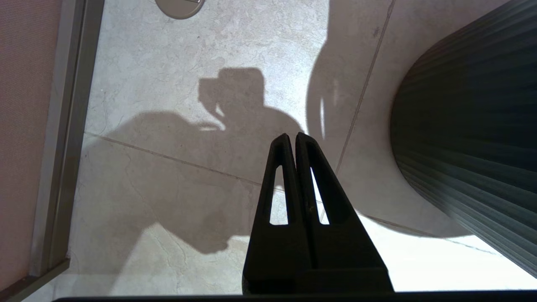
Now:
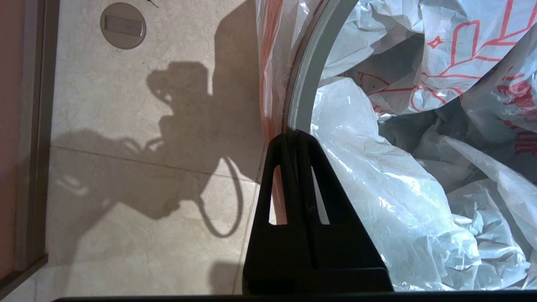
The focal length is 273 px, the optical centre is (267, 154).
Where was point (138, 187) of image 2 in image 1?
[176, 192]
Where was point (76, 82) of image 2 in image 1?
[119, 57]
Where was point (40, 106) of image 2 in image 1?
[74, 83]
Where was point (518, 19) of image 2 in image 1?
out of view
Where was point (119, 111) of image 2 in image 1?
[164, 97]
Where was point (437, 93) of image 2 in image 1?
out of view
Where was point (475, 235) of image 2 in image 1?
out of view
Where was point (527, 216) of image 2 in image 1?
out of view
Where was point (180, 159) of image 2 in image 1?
[230, 163]
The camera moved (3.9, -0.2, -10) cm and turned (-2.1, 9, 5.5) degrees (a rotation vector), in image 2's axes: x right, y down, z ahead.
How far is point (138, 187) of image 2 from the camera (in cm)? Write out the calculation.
In image 1: (176, 192)
Lens distortion: small
Corrected for the turn = (176, 192) rotated by (2.1, -9, -5.5) degrees = (130, 195)
Parallax in x = 130 - 138 = -8 px, too small to triangulate
Depth ≈ 41.3 cm
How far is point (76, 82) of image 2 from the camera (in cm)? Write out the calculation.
In image 1: (119, 57)
Lens distortion: small
Corrected for the turn = (119, 57) rotated by (2.1, -9, -5.5) degrees = (44, 53)
Parallax in x = 44 - 76 = -32 px
Pixels from centre = 44 - 267 = -223 px
Depth = (focal length · move right - pixels from centre · move ahead) / parallax = (273 · 3.9 - (-223) · (-10)) / (-32) = (1064.7 - 2230) / (-32) = -1165.3 / (-32) = 36.4 cm
